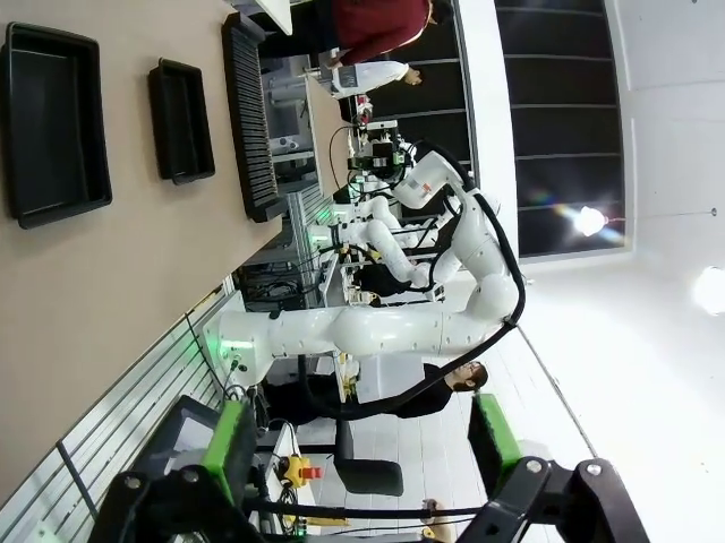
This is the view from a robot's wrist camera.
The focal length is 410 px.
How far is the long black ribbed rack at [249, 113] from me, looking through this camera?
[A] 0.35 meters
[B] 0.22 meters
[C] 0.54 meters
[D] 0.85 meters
D
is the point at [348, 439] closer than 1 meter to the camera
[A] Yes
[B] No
B
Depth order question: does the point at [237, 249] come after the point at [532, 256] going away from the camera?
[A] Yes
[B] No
B
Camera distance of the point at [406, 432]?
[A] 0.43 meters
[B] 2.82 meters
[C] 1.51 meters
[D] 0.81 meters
B
